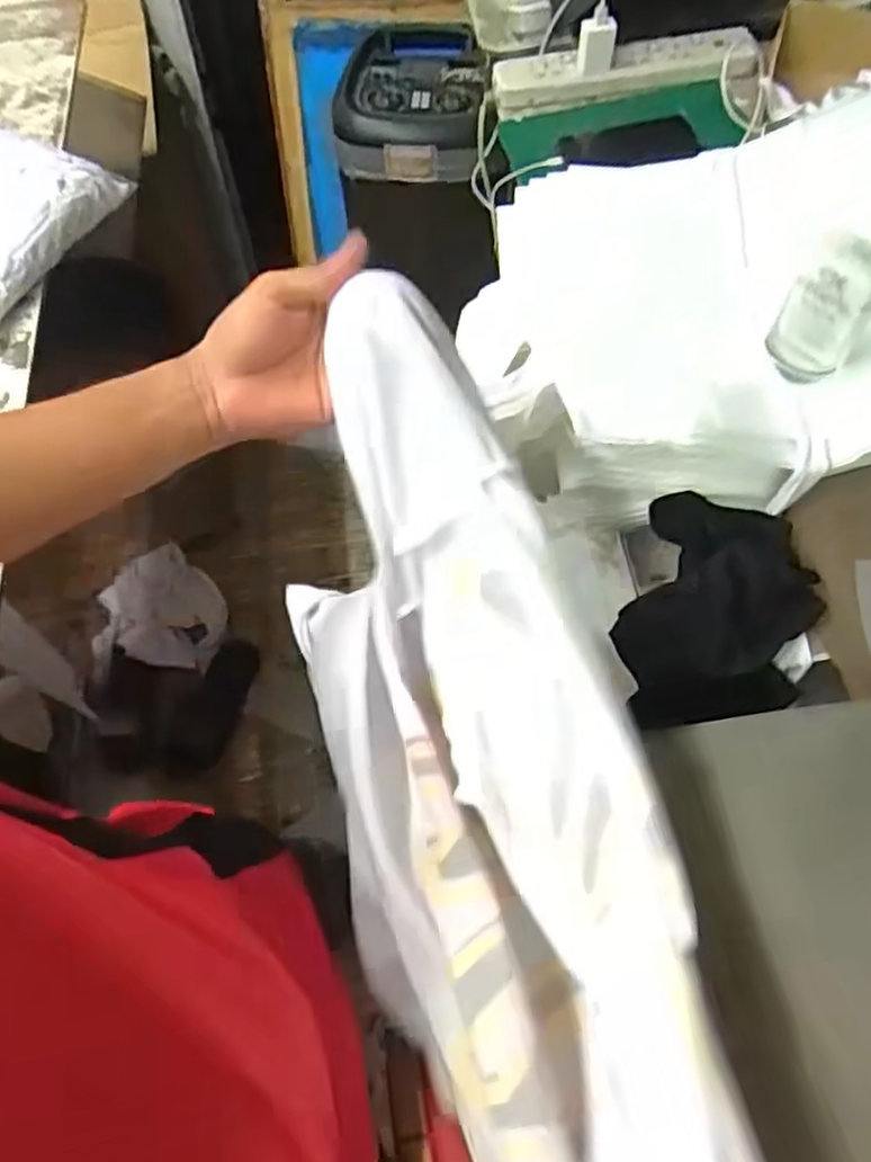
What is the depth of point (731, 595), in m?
0.61
